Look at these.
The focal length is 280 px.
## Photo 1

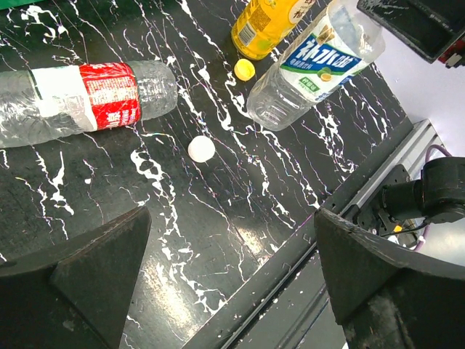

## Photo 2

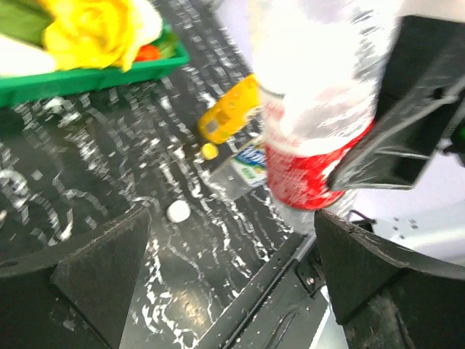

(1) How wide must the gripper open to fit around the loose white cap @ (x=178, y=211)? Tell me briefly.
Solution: 3.7cm, roughly.
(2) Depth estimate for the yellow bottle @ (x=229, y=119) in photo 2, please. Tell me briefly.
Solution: Depth: 52.3cm.
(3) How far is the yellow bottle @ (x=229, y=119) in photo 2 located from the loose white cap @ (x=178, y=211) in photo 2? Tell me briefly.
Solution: Close to 19.8cm.
